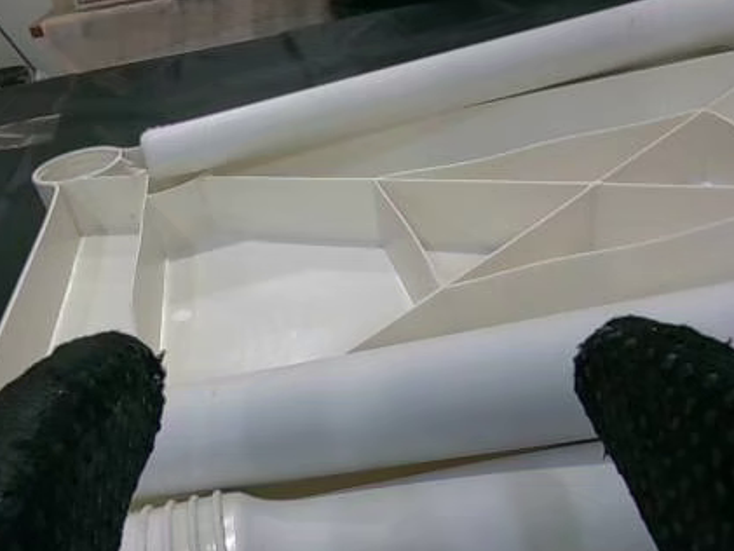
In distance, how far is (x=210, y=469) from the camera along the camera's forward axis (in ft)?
0.509

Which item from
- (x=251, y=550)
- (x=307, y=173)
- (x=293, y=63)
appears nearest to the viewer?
(x=251, y=550)

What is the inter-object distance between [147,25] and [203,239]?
3.148ft

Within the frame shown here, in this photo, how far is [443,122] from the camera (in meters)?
0.383

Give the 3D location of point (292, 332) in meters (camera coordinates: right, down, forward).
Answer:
(-0.029, 0.022, 0.281)

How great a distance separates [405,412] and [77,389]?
88 mm

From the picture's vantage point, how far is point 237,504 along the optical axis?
149 mm

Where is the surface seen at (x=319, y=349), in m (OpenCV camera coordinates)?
(-0.018, 0.028, 0.269)

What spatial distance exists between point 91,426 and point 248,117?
311mm

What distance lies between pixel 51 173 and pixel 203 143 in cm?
10.3

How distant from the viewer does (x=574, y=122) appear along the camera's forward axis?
0.393 m

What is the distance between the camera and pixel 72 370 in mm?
81

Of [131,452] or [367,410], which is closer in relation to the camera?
[131,452]

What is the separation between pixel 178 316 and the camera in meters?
0.301

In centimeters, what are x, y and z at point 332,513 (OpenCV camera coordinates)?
(-0.7, 4.9, 14.5)

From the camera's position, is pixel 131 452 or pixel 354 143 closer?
pixel 131 452

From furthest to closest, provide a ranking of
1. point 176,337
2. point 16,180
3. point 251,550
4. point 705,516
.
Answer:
1. point 16,180
2. point 176,337
3. point 251,550
4. point 705,516

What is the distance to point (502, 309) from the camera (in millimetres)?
223

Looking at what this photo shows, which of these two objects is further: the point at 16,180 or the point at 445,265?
the point at 16,180

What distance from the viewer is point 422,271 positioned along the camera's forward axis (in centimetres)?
28.7

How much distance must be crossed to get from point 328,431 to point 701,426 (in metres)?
0.090

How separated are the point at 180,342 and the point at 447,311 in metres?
0.120

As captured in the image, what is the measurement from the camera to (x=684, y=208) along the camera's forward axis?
276 mm
